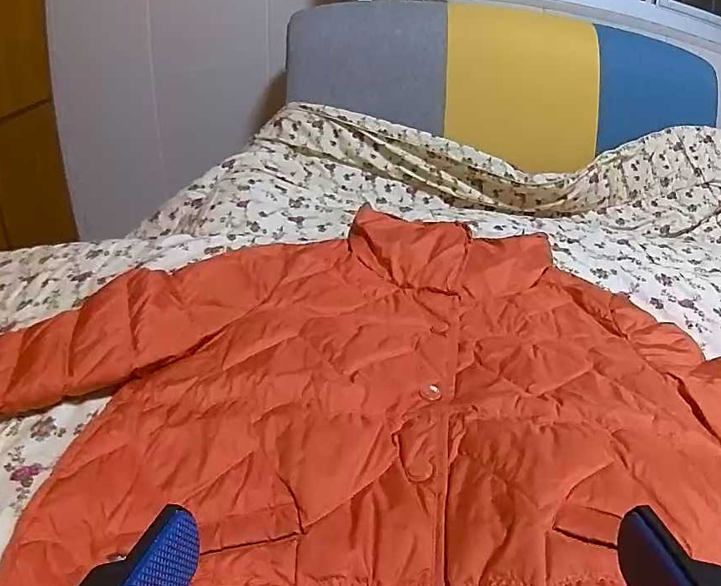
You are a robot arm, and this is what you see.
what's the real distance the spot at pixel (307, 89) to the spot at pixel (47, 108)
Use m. roughly 1.08 meters
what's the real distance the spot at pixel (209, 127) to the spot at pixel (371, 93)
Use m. roughly 0.68 meters
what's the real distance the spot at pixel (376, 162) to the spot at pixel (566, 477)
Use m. roughly 1.03 meters
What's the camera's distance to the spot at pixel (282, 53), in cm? The camera is 147 centimeters from the spot at pixel (282, 53).
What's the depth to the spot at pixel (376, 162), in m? Looks like 1.21 meters.
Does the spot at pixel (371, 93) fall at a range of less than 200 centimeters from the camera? Yes.
